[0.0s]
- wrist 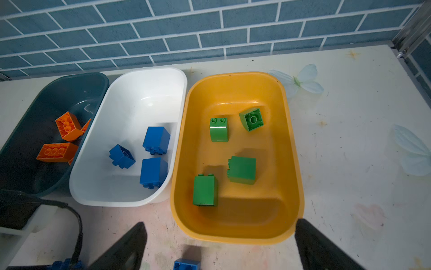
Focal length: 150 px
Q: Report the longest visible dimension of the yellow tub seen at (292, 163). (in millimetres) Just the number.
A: 244
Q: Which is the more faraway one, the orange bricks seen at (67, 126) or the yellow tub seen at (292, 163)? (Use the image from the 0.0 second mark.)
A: orange bricks
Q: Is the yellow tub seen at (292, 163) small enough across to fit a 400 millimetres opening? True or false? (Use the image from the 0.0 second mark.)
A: true
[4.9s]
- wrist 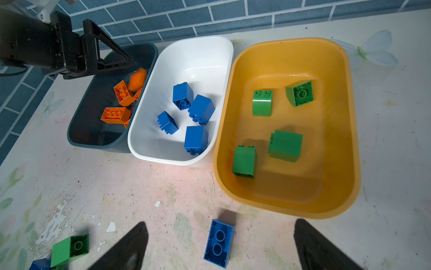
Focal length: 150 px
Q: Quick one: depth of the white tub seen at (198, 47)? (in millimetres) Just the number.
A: 324
